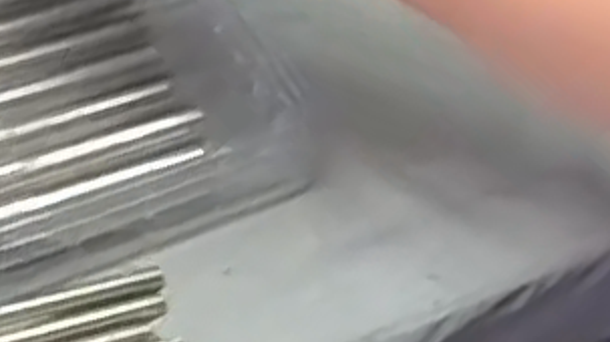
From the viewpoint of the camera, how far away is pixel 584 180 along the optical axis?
0.490 m

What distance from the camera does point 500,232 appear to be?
18.68 inches

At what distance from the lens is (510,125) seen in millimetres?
493

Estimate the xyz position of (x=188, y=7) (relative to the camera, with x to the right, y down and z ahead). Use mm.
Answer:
(-48, -67, 495)

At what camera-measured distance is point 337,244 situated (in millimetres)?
464

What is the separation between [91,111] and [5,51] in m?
0.045

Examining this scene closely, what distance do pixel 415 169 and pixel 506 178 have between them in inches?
1.37

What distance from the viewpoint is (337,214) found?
47.2 centimetres

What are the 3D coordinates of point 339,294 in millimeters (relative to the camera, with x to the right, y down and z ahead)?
(12, 46, 451)

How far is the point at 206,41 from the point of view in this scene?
0.487 meters

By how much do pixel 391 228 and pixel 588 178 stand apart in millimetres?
81

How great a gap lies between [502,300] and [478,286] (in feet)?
0.040

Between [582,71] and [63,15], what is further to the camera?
[63,15]

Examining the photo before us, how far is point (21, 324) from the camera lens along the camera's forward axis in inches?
16.28

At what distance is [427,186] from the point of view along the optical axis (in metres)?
0.483

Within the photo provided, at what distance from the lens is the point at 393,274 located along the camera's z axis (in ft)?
1.504

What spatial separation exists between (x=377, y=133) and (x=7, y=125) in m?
0.149

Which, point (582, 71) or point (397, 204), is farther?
point (397, 204)

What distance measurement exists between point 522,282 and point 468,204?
0.037 metres

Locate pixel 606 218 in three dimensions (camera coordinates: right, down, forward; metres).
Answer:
(0.115, 0.018, 0.484)
